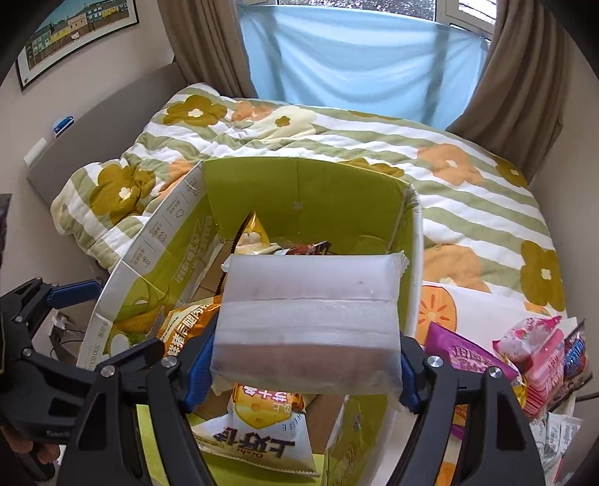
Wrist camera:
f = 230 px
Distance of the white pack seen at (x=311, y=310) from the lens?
About 3.6 inches
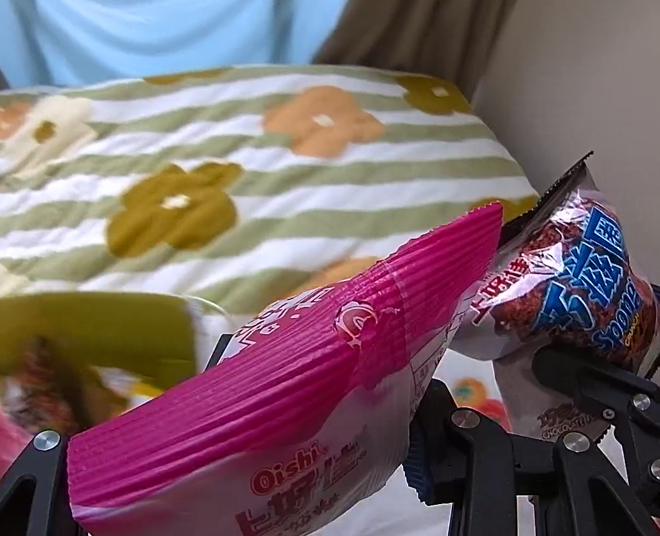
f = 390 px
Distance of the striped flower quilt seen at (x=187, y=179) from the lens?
About 29.5 inches
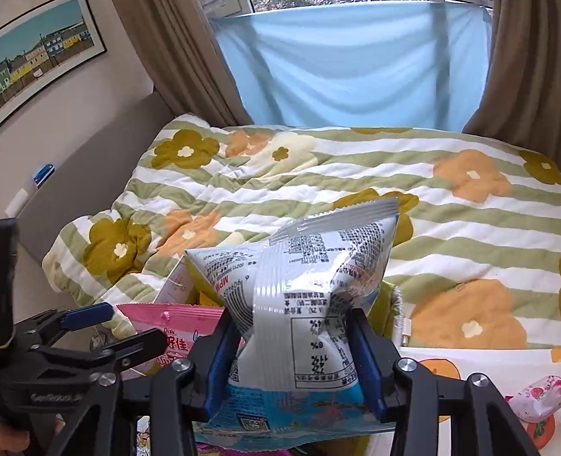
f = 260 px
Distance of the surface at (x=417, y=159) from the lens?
About 28.9 inches
